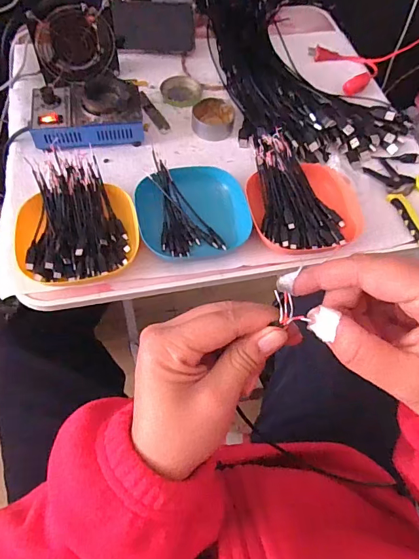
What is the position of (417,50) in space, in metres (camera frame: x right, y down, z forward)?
(0.498, -0.549, 0.988)

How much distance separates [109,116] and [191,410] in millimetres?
470

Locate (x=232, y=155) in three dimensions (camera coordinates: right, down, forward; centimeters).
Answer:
(3.4, -18.0, 59.9)

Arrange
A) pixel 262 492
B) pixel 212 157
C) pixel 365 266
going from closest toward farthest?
pixel 365 266 < pixel 262 492 < pixel 212 157

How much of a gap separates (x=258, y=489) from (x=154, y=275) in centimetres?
26.3

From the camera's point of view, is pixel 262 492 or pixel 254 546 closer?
pixel 254 546

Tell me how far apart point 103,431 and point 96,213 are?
0.31m

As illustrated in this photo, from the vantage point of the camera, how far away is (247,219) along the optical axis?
507 mm

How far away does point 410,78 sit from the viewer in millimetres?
1061

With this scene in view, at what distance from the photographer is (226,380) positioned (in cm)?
23.1

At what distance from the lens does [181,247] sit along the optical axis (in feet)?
1.63

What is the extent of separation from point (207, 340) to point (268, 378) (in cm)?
36.1

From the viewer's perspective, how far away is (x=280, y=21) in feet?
2.58

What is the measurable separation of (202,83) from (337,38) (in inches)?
11.96

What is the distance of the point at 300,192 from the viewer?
1.742 feet

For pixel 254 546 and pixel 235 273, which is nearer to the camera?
pixel 254 546

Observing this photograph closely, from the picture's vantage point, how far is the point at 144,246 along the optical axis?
1.590 feet

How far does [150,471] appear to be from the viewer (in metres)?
0.23

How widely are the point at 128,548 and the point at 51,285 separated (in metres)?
0.31

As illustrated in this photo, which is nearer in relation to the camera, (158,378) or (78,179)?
(158,378)

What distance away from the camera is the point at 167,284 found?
489mm

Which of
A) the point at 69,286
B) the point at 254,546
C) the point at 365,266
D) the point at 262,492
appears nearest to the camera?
the point at 365,266

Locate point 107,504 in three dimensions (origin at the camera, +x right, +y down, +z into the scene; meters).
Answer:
(-0.055, 0.122, 0.223)
